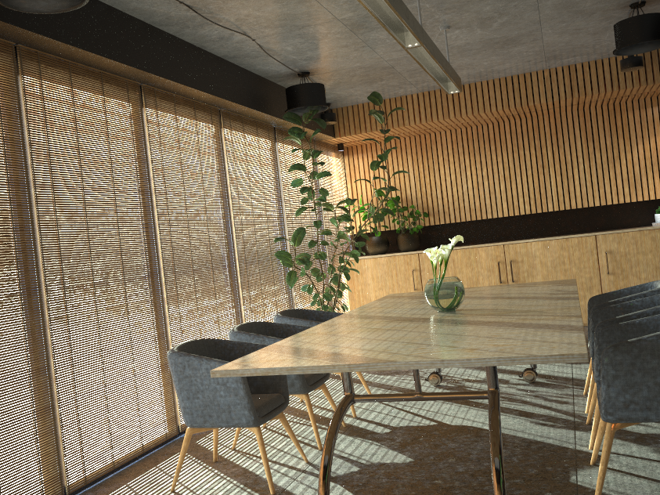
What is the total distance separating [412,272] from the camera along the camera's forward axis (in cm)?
1039

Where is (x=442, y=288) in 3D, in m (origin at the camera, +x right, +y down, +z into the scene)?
(0.81, 0.29, 5.01)

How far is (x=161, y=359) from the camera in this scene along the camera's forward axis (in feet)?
19.0

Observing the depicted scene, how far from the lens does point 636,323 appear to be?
13.7ft

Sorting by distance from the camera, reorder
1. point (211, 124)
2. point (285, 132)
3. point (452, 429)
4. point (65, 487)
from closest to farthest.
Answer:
point (65, 487), point (452, 429), point (211, 124), point (285, 132)

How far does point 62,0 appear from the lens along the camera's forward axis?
3852mm

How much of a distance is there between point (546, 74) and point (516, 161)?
1602mm

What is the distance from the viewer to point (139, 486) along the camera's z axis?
4.71 metres

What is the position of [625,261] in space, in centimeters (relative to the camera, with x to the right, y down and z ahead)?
(399, 19, 956)

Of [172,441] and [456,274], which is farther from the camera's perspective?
[456,274]

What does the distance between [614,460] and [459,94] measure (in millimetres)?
6313

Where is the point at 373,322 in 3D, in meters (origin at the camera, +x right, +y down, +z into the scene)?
(0.30, 0.53, 4.92)

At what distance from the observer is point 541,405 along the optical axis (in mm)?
5794

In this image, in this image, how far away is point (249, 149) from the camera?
26.0 feet

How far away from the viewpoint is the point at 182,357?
449cm

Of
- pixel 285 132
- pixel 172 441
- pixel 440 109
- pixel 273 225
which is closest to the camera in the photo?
pixel 172 441

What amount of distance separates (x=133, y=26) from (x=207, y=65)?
122 cm

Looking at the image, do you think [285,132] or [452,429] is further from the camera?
[285,132]

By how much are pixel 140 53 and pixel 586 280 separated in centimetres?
687

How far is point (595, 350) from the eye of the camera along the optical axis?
453cm

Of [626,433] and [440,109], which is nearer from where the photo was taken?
[626,433]

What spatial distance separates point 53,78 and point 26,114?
0.43 metres

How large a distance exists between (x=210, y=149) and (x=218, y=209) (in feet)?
2.02
